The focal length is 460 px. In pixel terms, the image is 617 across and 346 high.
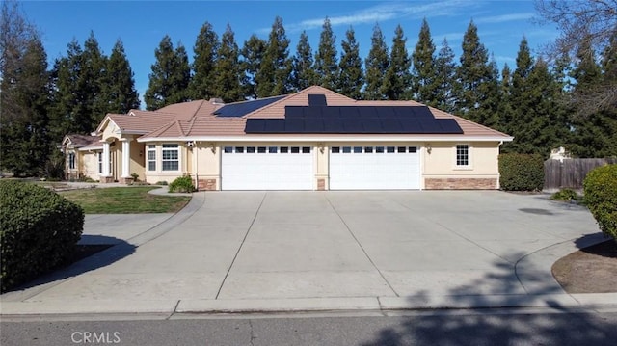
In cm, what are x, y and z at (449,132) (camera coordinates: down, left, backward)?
(-208, -725, -2358)

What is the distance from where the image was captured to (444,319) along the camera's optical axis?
5438mm

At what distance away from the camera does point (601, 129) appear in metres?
34.8

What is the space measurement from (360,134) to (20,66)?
26.2m

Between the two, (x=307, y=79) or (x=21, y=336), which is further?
(x=307, y=79)

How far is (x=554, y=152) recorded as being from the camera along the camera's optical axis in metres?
40.2

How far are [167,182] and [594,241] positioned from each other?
21120mm

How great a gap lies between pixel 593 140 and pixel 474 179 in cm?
1778

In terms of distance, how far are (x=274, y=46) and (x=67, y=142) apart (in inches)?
760

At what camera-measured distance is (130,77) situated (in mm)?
44281

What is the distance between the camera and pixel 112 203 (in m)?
16.6

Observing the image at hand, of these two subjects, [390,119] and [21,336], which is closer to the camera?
[21,336]

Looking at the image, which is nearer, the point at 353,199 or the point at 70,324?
the point at 70,324

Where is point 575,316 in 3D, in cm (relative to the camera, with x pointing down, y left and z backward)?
(173, -321, -553)

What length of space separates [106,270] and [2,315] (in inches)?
80.5

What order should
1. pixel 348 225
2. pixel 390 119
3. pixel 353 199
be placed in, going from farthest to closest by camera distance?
pixel 390 119
pixel 353 199
pixel 348 225

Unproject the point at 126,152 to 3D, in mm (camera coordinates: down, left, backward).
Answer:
(-1244, 11165, -28203)

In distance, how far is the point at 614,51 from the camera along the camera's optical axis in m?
12.4

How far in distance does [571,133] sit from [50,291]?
39.0m

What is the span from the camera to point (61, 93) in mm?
41344

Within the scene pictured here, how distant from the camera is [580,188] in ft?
78.9

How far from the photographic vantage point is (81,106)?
41.2 m

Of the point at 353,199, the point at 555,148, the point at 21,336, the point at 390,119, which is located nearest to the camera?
the point at 21,336
